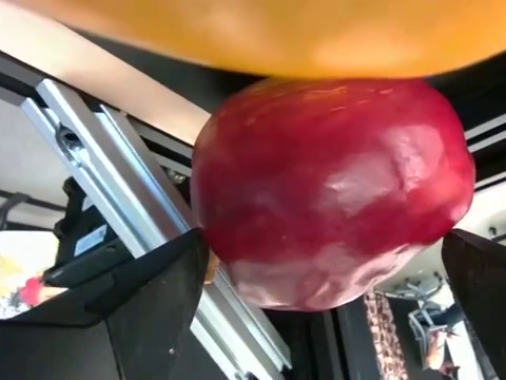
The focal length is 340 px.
The breadth of the dark maroon round fruit seen at (330,190) is about 3.0 inches.
